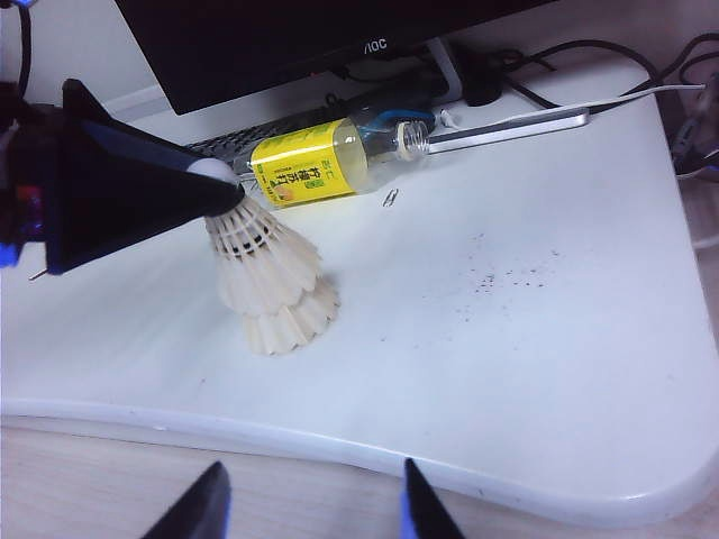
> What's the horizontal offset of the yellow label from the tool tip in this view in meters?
Approximately 0.058 m to the left.
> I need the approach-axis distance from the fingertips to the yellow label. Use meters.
0.352 m.
